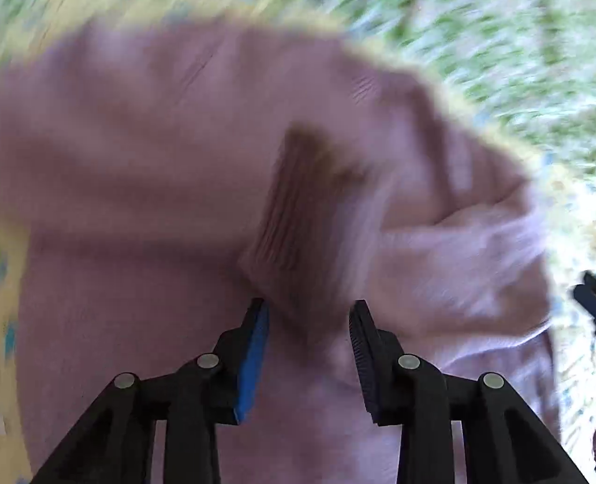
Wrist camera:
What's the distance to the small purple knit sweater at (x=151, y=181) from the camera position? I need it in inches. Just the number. 6.0
